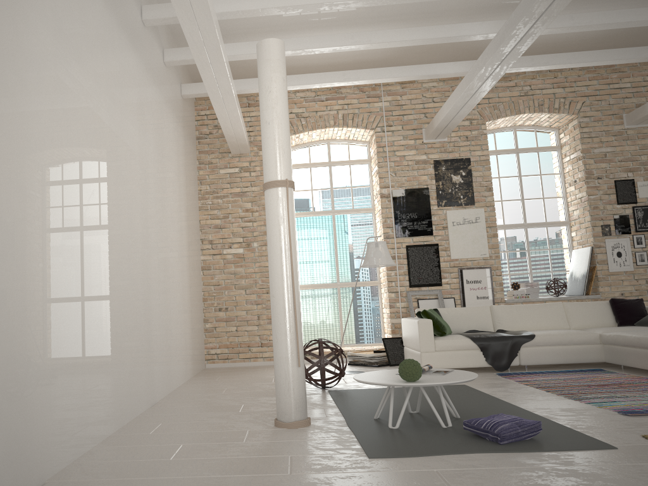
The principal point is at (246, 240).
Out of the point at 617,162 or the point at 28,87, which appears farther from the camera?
the point at 617,162

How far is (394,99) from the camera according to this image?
9351 millimetres

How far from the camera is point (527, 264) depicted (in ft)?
31.3

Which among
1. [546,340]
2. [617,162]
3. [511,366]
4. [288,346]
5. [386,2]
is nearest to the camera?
[288,346]

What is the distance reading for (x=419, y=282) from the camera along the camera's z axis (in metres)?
8.96

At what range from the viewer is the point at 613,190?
8894 mm

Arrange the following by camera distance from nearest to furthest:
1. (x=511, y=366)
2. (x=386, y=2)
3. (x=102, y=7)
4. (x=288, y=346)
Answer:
1. (x=288, y=346)
2. (x=102, y=7)
3. (x=386, y=2)
4. (x=511, y=366)

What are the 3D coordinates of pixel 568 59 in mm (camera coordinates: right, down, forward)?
(4536, -2546, 7940)

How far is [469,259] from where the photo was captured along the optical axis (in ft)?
29.4

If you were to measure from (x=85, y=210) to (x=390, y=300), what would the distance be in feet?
20.0

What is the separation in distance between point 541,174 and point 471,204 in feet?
5.57

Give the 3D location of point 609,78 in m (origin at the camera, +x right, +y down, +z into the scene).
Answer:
(5.86, -2.61, 9.12)

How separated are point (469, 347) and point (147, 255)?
13.1 feet

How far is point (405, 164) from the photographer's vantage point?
921cm

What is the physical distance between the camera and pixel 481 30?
6913mm

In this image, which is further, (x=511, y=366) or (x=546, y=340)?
(x=511, y=366)

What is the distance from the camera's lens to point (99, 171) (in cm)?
446

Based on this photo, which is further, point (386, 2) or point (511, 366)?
point (511, 366)

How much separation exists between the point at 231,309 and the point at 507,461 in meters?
6.28

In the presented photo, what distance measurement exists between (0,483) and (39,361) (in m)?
0.69

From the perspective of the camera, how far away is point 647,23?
6.84m

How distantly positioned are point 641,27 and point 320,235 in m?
5.74

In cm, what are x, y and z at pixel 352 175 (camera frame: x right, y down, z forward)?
(187, -114, 997)
